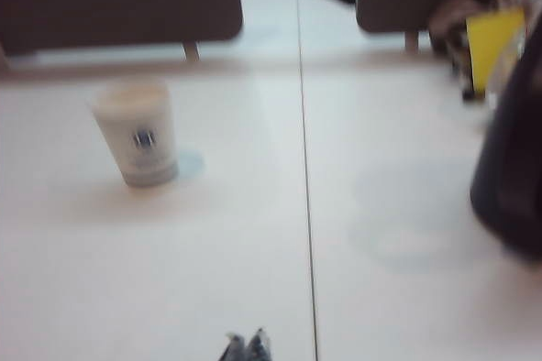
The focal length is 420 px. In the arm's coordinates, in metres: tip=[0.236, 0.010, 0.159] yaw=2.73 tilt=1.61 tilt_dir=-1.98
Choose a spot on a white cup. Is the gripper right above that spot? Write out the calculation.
White cup: at (137, 133)
Spot straight below the gripper: below the image
Offset right in the image ≈ -0.135 m
Offset up in the image ≈ 0.274 m
Image right, in the arm's axes = (cos(yaw), sin(yaw)) = (cos(2.73), sin(2.73)) = (-0.916, 0.400)
Image up, in the arm's axes = (-sin(yaw), cos(yaw)) = (-0.400, -0.916)
Move = offset right · image right + offset up · image up = -0.135 · (-0.916, 0.400) + 0.274 · (-0.400, -0.916) = (0.014, -0.305) m
New position = tip + move = (0.236, 0.010) + (0.014, -0.305) = (0.250, -0.295) m
Length of the move = √(0.014² + (-0.305)²) = 0.305 m
Lined up (within 0.02 m)? 0.305 ≥ 0.02, so no
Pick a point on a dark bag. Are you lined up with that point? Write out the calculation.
Dark bag: at (529, 142)
Spot straight below the gripper: below the image
Offset right in the image ≈ 0.155 m
Offset up in the image ≈ 0.180 m
Image right, in the arm's axes = (cos(yaw), sin(yaw)) = (cos(2.73), sin(2.73)) = (-0.916, 0.400)
Image up, in the arm's axes = (-sin(yaw), cos(yaw)) = (-0.400, -0.916)
Move = offset right · image right + offset up · image up = 0.155 · (-0.916, 0.400) + 0.180 · (-0.400, -0.916) = (-0.214, -0.103) m
New position = tip + move = (0.236, 0.010) + (-0.214, -0.103) = (0.022, -0.093) m
Length of the move = √((-0.214)² + (-0.103)²) = 0.237 m
Lined up (within 0.02 m)? 0.237 ≥ 0.02, so no
